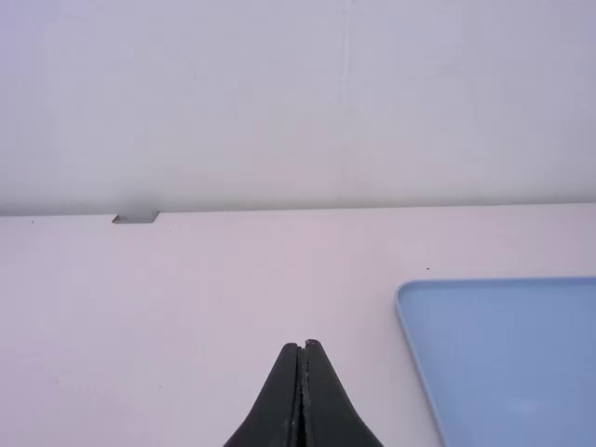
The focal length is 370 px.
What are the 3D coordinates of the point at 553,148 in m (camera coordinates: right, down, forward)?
(0.400, -0.125, 0.568)

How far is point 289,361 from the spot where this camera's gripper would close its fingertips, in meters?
0.017

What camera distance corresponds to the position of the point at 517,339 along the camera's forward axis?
0.344 meters

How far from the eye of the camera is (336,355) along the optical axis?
336mm

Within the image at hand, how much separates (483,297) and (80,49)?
1.938 feet

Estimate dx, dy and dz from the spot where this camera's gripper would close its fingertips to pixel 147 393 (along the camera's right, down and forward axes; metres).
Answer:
(-0.128, 0.104, 0.209)

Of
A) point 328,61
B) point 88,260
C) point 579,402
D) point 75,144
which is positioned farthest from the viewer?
point 75,144

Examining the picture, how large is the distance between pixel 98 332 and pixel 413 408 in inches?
11.93

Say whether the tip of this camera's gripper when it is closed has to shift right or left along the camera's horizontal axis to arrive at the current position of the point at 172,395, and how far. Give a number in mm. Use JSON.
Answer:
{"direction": "left", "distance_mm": 106}

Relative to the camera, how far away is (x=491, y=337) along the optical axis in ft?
1.138

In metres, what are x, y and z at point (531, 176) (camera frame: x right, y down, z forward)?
(0.378, -0.084, 0.590)

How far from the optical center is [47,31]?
0.471 m

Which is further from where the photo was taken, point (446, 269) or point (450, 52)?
point (450, 52)

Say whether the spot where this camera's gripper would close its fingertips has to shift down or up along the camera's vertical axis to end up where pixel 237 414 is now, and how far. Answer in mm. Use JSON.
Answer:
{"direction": "down", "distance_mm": 113}

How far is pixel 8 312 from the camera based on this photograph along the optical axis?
0.387 meters

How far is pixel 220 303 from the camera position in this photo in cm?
39.8

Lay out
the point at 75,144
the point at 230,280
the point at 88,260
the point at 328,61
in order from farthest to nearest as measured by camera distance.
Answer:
1. the point at 75,144
2. the point at 328,61
3. the point at 88,260
4. the point at 230,280

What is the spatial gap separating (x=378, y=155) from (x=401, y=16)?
0.190 metres

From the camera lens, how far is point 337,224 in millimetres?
541

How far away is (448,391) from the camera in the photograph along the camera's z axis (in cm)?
29.7

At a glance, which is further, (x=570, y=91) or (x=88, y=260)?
(x=570, y=91)

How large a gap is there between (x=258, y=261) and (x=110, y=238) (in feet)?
0.726

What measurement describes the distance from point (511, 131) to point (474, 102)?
0.264 feet

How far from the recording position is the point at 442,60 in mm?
500

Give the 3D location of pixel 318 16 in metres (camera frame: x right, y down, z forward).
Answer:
(0.024, -0.274, 0.469)

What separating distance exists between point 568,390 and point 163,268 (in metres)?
0.428

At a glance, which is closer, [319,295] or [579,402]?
[579,402]
